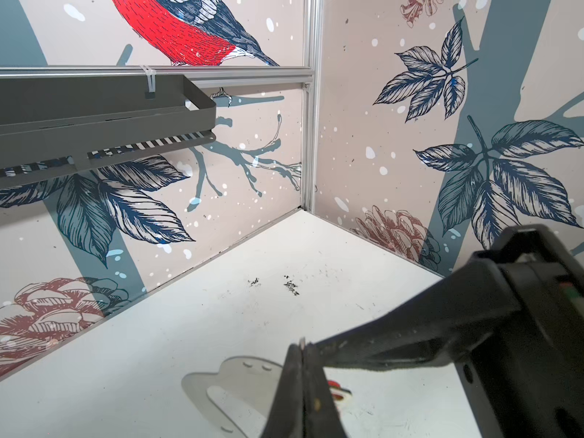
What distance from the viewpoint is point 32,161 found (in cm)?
28.5

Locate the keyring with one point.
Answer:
(344,395)

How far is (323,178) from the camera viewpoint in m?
0.860

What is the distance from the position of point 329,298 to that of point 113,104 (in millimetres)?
537

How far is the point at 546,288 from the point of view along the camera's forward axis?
0.082 m

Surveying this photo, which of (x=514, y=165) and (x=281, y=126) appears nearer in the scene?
(x=514, y=165)

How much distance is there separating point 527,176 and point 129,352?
830 millimetres

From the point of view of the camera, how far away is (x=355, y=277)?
0.619 metres

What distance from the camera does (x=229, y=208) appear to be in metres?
0.717

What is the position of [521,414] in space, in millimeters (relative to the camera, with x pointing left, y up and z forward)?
(-88, -70, 93)

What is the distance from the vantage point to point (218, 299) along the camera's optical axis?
567 millimetres

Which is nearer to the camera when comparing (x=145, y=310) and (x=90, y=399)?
(x=90, y=399)

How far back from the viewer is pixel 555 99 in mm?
408

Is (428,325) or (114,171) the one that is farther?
(114,171)

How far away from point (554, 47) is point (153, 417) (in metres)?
0.845

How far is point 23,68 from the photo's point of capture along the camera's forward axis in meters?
0.335

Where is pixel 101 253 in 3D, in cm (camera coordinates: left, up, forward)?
(38.7, -6.5, 51.9)

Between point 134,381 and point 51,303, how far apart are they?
22.3 centimetres
